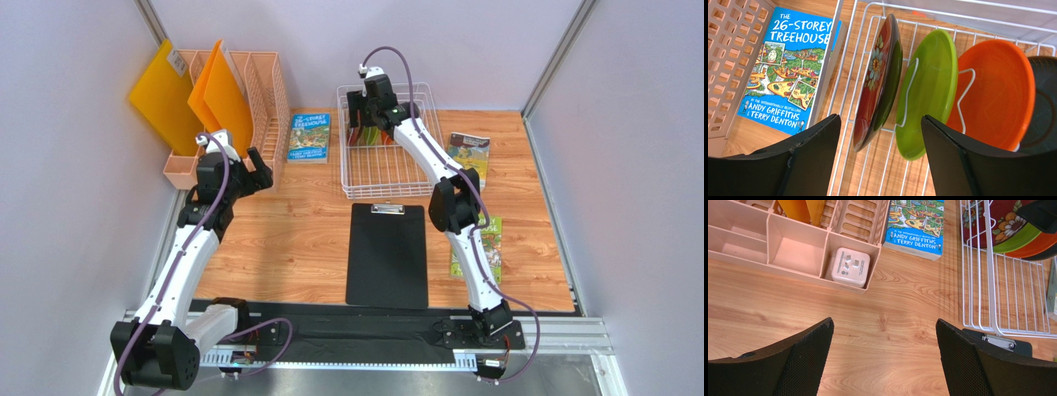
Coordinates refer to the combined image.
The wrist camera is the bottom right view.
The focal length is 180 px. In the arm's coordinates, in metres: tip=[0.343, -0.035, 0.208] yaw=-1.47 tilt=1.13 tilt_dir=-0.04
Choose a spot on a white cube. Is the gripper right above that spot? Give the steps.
White cube: pixel (850, 267)
Where the gripper would land: (854, 332)
Gap right in the image ≈ -0.019 m
Gap up in the image ≈ 0.101 m
Image right, in the arm's axes = (cos(yaw), sin(yaw)) = (cos(-1.47), sin(-1.47)) = (0.101, -0.995)
Image up, in the arm's axes = (-sin(yaw), cos(yaw)) = (0.995, 0.101)
Move = gap right × image right + gap up × image up = -0.019 × (0.101, -0.995) + 0.101 × (0.995, 0.101) = (0.099, 0.029) m
Target = tip + move = (0.343, -0.035) + (0.099, 0.029) = (0.442, -0.006) m
Distance to move = √(0.099² + 0.029²) = 0.103 m
Lined up (within 0.02 m)? 0.103 ≥ 0.02, so no
